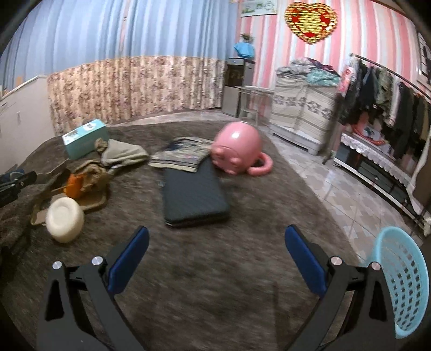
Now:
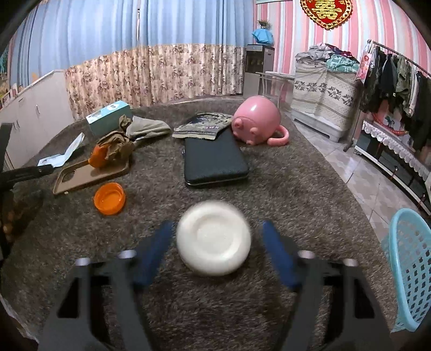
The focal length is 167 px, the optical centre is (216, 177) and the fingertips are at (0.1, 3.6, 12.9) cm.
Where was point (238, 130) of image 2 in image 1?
[218, 159]
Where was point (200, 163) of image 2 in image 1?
[180, 201]
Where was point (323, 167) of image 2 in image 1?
[305, 195]
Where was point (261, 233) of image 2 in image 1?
[244, 275]
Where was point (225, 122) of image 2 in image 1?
[205, 150]
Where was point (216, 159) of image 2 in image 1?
[196, 196]
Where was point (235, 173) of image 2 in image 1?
[216, 212]
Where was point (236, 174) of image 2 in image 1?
[217, 214]
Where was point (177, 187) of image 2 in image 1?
[156, 226]
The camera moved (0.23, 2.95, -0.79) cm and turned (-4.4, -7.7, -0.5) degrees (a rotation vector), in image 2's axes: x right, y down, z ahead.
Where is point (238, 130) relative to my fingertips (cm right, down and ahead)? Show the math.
Match in image 1: (218, 159)
Lens distortion: too large to triangulate
Depth ≈ 26.5 cm
Right of the camera ≈ 3.6 cm
Down from the camera ≈ -7.8 cm
Offset = (right, down, depth) − fingertips = (3.6, -7.8, 26.5) − (0.1, 3.6, 12.9) = (3.5, -11.4, 13.6) cm
Would the fingertips close on that exact spot? no
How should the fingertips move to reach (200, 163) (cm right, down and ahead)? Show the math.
Match in image 1: (180, 201)
Lens distortion: small
With the camera's turn undone = (180, 201) rotated by (4.4, 7.7, 0.5) degrees = (203, 187)
Parallax in y = 187 − 163 = 24 px
Pixels from centre = 187 − 177 = 10 px
Depth = (focal length × move down − pixels from centre × move ahead) / parallax = (167 × 2.95 − 10 × (-0.79)) / 24 = (492.65 − (-7.9)) / 24 = 500.55 / 24 = 20.9 cm
Right of the camera = (x − centre x) × depth / focal length = (200 − 216) × 20.9 / 167 = -2.0 cm
Down from the camera = (y − centre y) × depth / focal length = (163 − 177) × 20.9 / 167 = -1.8 cm
Offset = (right, down, depth) − fingertips = (-2.0, -1.8, 20.9) − (0.1, 3.6, 12.9) = (-2.1, -5.4, 8.0) cm
Would the fingertips close on that exact spot? no
